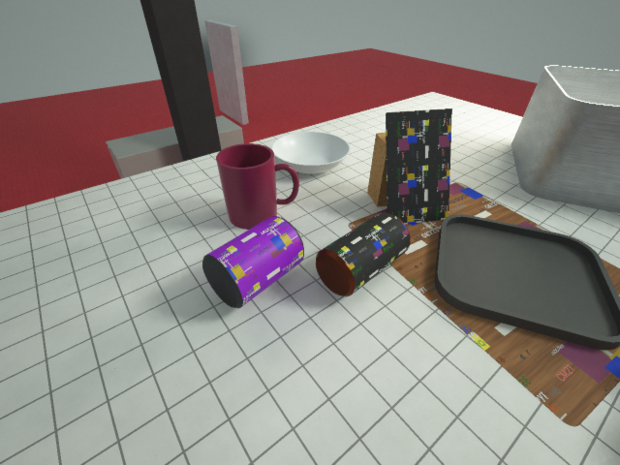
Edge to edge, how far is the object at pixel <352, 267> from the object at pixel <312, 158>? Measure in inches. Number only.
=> 7
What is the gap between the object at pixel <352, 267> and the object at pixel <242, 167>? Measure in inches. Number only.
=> 5
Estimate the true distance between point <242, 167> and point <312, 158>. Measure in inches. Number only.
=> 9
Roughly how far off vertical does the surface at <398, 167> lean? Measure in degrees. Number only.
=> 25
